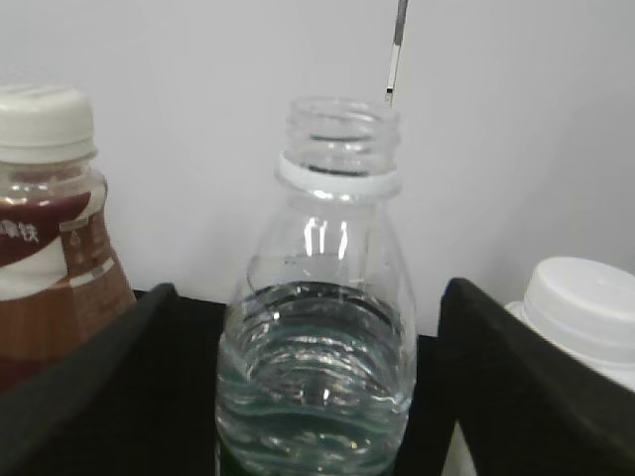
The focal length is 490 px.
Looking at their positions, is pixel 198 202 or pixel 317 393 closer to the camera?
pixel 317 393

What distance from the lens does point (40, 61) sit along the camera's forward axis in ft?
0.972

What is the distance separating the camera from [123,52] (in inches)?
11.31

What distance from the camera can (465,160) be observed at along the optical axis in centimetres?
28.4

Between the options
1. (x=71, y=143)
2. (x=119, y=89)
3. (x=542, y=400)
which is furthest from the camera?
(x=119, y=89)

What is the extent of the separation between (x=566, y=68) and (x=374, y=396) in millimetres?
216

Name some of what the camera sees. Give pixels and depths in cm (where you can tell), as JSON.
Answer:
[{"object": "cestbon", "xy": [317, 347]}, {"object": "white-capped container", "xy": [585, 307], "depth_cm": 14.6}]

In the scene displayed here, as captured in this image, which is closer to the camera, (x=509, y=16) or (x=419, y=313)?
(x=509, y=16)

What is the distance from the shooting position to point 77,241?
156 millimetres

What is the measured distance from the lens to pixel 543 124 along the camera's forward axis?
0.892ft

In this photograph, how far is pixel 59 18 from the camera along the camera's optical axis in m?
0.285

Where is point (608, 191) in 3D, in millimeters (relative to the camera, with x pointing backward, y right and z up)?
(-281, 166, 16)

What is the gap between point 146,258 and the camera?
33.7 centimetres

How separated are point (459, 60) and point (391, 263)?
0.128 meters

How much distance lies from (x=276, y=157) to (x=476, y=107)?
119 mm

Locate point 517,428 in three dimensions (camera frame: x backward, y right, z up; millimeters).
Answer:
(-80, 32, -34)

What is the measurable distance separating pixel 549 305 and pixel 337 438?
7.9 centimetres

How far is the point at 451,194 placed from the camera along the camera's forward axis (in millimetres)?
293
